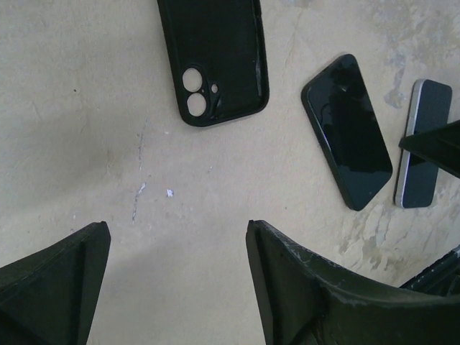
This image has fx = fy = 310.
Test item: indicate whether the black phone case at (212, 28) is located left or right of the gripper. Right, no doubt.
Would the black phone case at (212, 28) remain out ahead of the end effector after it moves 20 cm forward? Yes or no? No
